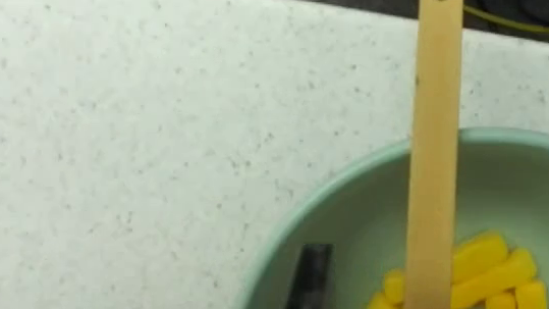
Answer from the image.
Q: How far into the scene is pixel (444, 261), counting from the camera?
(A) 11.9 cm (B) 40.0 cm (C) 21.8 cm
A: C
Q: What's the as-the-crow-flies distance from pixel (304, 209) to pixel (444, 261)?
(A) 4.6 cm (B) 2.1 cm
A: A
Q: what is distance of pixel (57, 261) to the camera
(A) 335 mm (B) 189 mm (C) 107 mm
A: A
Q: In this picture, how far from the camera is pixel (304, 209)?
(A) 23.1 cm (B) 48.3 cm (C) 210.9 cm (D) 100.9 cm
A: A
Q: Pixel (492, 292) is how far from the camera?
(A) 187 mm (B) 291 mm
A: B
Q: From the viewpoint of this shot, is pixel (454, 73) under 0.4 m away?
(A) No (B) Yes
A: B
